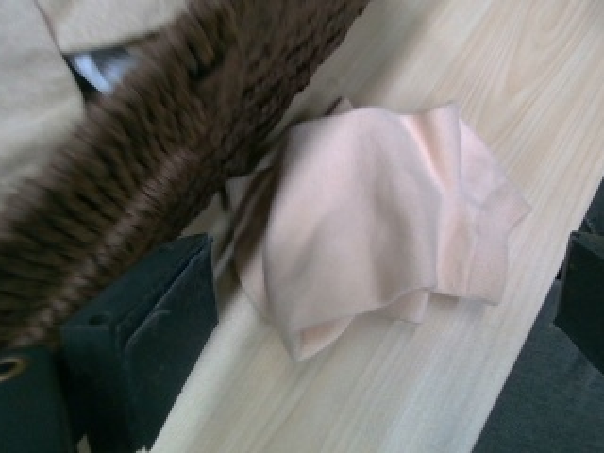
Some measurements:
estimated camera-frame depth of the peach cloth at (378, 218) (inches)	6
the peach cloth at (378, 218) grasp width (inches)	4
